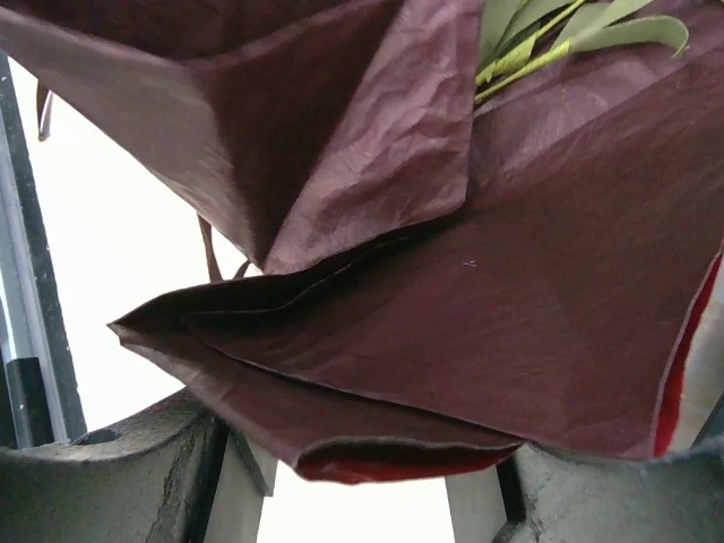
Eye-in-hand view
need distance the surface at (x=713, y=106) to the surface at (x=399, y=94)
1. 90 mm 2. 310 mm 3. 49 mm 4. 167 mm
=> 1.
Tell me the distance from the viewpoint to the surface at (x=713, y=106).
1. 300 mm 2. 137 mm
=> 2.
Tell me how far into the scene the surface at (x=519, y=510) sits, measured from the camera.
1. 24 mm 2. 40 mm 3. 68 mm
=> 3.
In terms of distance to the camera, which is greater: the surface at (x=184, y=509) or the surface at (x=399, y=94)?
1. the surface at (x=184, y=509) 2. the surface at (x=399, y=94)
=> 2.
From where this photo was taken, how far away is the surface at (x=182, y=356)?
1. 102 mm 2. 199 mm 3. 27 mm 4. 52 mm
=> 1.
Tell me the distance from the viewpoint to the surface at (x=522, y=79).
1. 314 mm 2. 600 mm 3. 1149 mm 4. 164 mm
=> 4.
